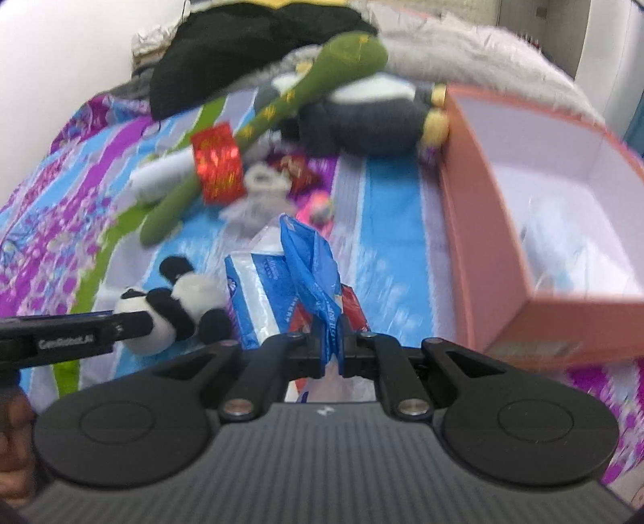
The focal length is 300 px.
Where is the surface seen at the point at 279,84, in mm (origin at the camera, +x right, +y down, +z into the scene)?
(-73, -251, 402)

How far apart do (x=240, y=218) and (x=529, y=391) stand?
0.34m

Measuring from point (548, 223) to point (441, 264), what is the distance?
0.445 feet

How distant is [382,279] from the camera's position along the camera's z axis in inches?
11.25

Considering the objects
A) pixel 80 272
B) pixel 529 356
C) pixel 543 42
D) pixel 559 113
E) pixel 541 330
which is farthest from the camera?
pixel 543 42

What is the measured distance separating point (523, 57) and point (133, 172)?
1235mm

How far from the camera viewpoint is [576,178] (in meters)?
0.38

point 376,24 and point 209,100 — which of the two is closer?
point 209,100

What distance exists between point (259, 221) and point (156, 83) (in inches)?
21.37

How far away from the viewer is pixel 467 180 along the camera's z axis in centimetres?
26.2

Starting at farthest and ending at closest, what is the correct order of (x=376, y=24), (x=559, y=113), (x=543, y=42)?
(x=543, y=42)
(x=376, y=24)
(x=559, y=113)

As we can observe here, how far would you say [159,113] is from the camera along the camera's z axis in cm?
56.1

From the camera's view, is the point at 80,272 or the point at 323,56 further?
the point at 323,56

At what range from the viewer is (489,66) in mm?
555

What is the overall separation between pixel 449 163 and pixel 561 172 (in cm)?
26.5

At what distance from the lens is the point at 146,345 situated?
0.639ft

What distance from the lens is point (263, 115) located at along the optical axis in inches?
13.97

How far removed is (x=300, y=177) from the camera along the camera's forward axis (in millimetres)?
372

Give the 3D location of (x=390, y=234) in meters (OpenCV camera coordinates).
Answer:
(0.069, -0.016, 0.325)

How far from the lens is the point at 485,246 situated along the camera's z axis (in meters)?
0.20

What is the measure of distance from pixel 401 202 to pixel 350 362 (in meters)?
0.30

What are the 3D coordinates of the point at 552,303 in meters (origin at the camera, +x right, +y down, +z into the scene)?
(0.125, 0.030, 0.130)
